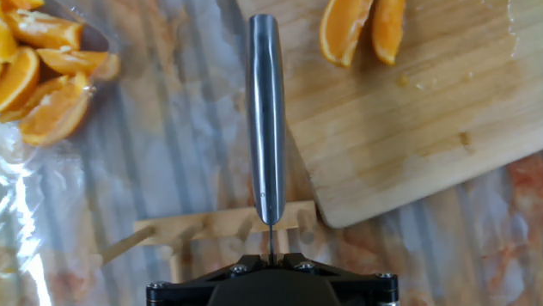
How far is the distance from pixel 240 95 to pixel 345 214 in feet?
0.457

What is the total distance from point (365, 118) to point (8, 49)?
301 millimetres

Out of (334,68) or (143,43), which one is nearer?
(334,68)

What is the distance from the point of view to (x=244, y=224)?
1.102ft

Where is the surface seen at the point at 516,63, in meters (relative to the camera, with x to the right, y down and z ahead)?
(0.206, -0.075, 0.326)

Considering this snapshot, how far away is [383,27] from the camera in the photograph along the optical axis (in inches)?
12.27

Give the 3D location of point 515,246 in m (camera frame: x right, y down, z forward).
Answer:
(0.216, 0.082, 0.339)

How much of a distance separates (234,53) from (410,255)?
238mm

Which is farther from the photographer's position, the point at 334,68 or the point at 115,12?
the point at 115,12

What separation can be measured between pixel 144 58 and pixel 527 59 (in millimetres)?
330

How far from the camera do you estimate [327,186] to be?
327 millimetres

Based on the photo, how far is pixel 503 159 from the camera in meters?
0.324

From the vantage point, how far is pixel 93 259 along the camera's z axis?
350mm

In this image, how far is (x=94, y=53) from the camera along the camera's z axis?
1.080ft

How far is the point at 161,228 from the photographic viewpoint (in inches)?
13.42

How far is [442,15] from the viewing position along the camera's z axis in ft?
1.077

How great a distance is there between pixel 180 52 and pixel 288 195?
0.160m

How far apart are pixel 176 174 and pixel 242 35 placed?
5.43 inches

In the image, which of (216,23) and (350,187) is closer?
(350,187)

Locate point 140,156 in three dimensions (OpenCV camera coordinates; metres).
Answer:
(-0.118, 0.003, 0.351)

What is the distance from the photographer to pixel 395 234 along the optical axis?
1.125 ft
